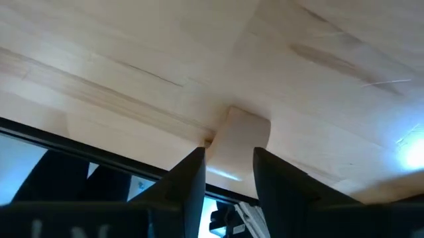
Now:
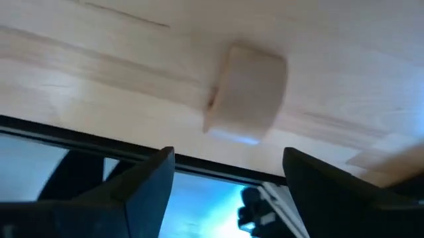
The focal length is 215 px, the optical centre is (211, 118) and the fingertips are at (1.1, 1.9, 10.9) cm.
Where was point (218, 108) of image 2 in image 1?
[218, 145]
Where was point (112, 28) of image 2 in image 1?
[132, 77]
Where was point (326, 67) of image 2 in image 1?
[301, 130]
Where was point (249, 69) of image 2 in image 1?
[242, 125]
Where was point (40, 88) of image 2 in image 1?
[54, 106]
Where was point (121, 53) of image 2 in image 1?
[132, 94]
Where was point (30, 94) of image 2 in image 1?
[44, 109]
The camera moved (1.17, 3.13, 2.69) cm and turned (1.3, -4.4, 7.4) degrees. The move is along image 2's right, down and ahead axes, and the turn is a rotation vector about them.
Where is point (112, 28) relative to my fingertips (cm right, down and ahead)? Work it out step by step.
Match in image 1: (132, 77)
Lens distortion: small
Corrected for the turn = (132, 77) rotated by (-1.3, 4.4, -7.4) degrees = (146, 92)
Disparity in y = 92 - 28 = 64 px
Pixels from centre = 92 - 118 = -26 px
Depth = (focal length * move down - pixels from centre * move ahead) / disparity = (215 * 3.13 - (-26) * 2.69) / 64 = (672.95 - (-69.94)) / 64 = 742.89 / 64 = 11.6 cm
Right of the camera = (x - centre x) * depth / focal length = (112 - 211) * 11.6 / 215 = -5.3 cm
Down from the camera = (y - centre y) * depth / focal length = (28 - 118) * 11.6 / 215 = -4.9 cm
Offset = (right, down, depth) - fingertips = (-5.3, -4.9, 11.6) - (1.1, 1.9, 10.9) = (-6.4, -6.8, 0.7) cm
Would closing now pinch that exact spot? no
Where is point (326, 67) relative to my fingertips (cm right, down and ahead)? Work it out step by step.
Match in image 1: (301, 130)
Lens distortion: small
Corrected for the turn = (301, 130) rotated by (-1.3, 4.4, -7.4) degrees = (322, 122)
Disparity in y = 122 - 67 = 55 px
Pixels from centre = 122 - 118 = 4 px
Depth = (focal length * move down - pixels from centre * move ahead) / disparity = (215 * 3.13 - 4 * 2.69) / 55 = (672.95 - 10.76) / 55 = 662.19 / 55 = 12.0 cm
Right of the camera = (x - centre x) * depth / focal length = (326 - 211) * 12.0 / 215 = 6.4 cm
Down from the camera = (y - centre y) * depth / focal length = (67 - 118) * 12.0 / 215 = -2.8 cm
Offset = (right, down, depth) - fingertips = (6.4, -2.8, 12.0) - (1.1, 1.9, 10.9) = (5.3, -4.7, 1.1) cm
Would closing now pinch that exact spot? no
